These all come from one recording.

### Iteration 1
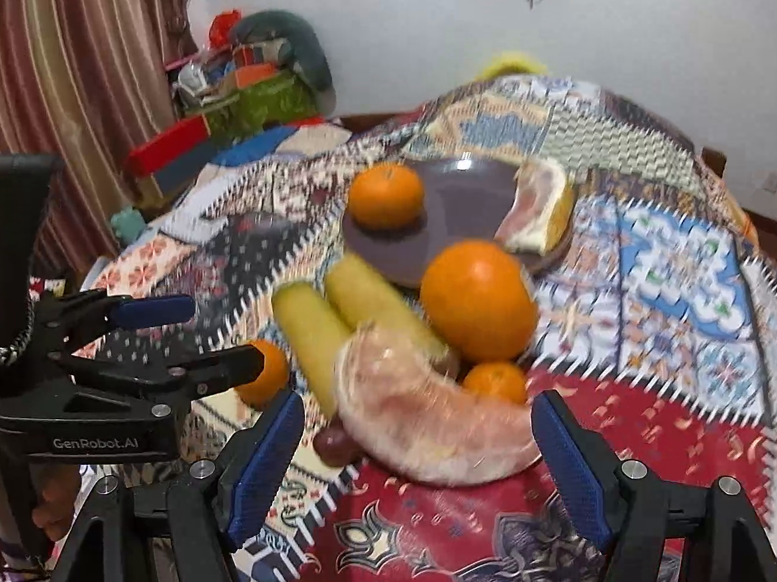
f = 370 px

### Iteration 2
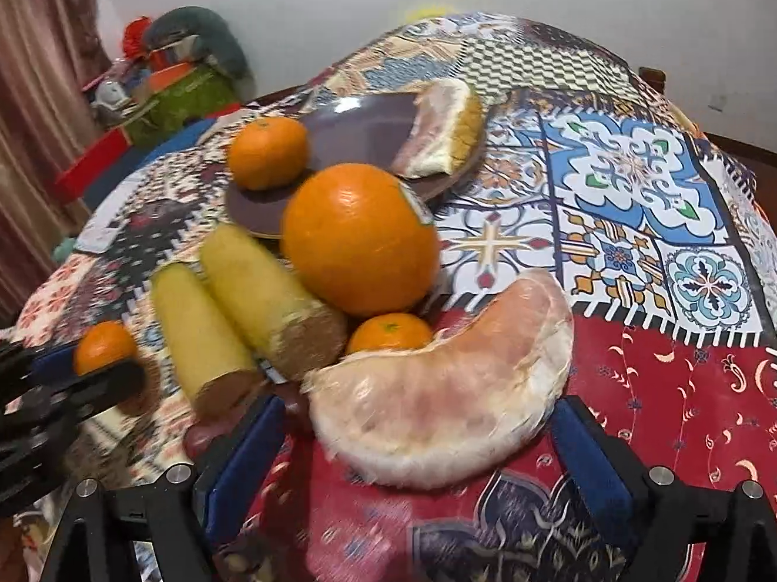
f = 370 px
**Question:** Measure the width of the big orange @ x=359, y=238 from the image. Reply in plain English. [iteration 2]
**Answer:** To fit around the big orange @ x=359, y=238, the fingers should spread 5 centimeters.

